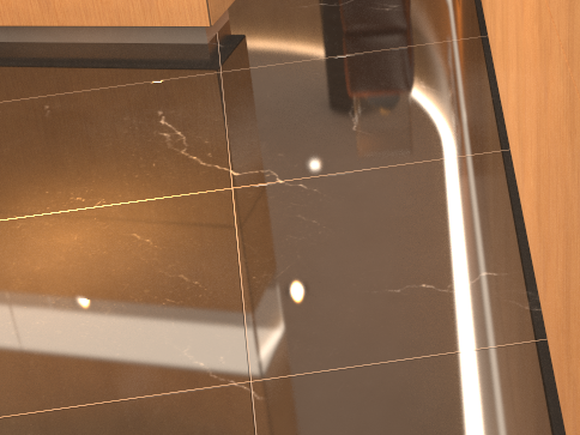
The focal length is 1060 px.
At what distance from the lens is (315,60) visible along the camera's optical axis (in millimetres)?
4415

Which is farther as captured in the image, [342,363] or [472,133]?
[472,133]

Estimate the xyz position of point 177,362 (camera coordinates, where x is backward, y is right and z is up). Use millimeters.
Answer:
(-2800, -293, -376)

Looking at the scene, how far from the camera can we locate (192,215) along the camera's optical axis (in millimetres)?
3437

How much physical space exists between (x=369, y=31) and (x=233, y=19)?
70 cm

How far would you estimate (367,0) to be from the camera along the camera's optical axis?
4.96m

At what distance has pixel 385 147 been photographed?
3690 mm

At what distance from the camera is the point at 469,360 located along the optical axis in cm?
269

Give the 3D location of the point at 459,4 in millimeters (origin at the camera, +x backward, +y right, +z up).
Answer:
(-4799, 773, 972)

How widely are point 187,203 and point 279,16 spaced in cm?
169

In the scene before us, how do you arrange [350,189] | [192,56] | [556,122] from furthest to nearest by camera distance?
[192,56]
[350,189]
[556,122]

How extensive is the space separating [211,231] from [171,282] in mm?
278

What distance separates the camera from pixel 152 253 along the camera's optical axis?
3.26m

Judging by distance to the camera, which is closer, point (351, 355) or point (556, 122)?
point (556, 122)

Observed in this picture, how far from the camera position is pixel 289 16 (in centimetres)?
490

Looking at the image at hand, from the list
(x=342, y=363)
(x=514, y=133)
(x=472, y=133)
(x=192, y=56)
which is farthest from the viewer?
(x=192, y=56)

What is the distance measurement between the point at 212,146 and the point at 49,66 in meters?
1.22

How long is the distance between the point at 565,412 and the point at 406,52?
7.79 feet

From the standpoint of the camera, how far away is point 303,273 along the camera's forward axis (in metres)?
3.09

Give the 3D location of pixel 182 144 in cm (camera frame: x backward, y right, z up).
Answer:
(-388, -39, 27)

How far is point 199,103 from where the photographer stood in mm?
4168

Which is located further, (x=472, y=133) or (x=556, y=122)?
(x=472, y=133)

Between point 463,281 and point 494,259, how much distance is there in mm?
136
